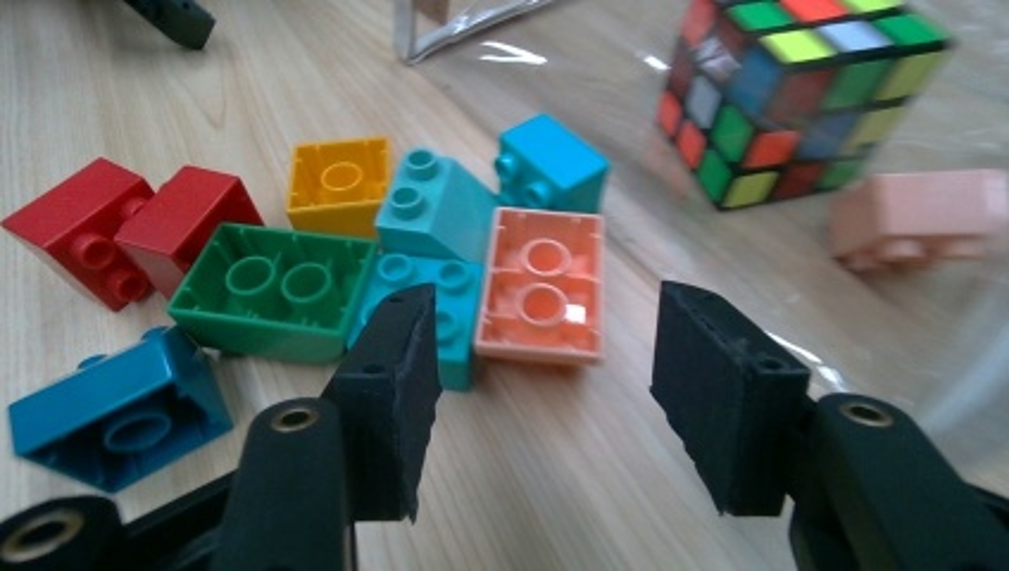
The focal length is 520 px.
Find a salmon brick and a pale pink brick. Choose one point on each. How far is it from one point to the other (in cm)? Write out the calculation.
Salmon brick: at (541, 286), depth ≈ 13.2 cm
Pale pink brick: at (915, 215), depth ≈ 14.5 cm
Difference in the image plane ≈ 10.9 cm
Depth difference = 14.5 − 13.2 = 1.3 cm
Total distance = √(difference in the image plane² + depth difference²) = √(10.9² + 1.3²) = 11.0 cm
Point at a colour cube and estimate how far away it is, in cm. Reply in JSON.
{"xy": [798, 96], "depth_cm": 14.9}
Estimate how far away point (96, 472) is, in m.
0.123
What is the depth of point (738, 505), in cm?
7.3
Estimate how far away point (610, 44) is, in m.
0.251
